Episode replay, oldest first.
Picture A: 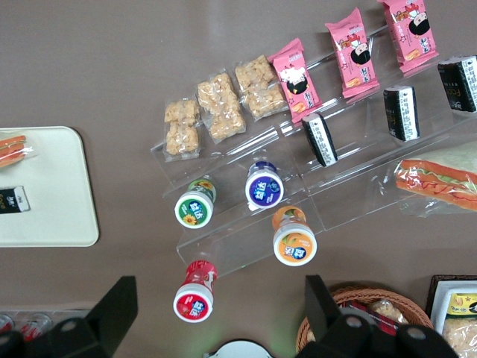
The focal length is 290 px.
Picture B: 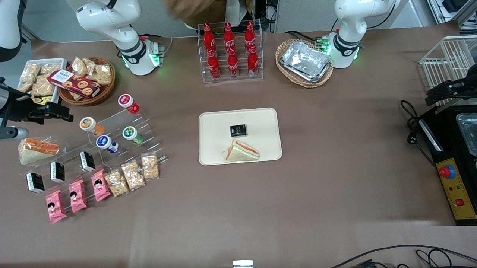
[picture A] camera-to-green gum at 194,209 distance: 0.426 metres.
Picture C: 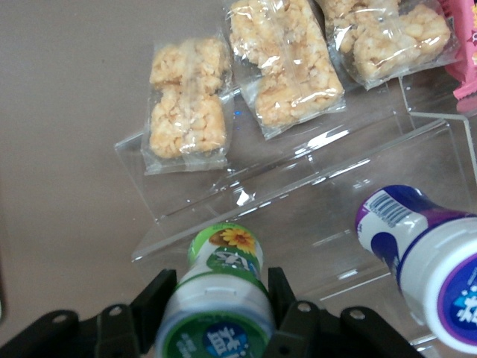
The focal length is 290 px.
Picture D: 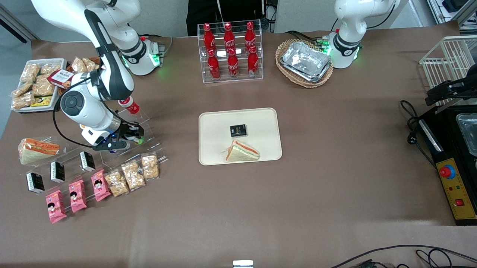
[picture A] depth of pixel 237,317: 0.678 metres.
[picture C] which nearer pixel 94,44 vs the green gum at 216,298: The green gum at 216,298.
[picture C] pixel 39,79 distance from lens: 0.264 metres.
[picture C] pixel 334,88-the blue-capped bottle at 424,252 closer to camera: The blue-capped bottle at 424,252.
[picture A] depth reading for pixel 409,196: 0.410 metres.
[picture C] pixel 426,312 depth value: 0.116 metres.
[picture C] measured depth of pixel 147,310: 0.111 metres.
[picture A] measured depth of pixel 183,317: 0.406 metres.
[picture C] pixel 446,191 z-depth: 0.270 metres.
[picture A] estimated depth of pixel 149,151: 0.580 metres.
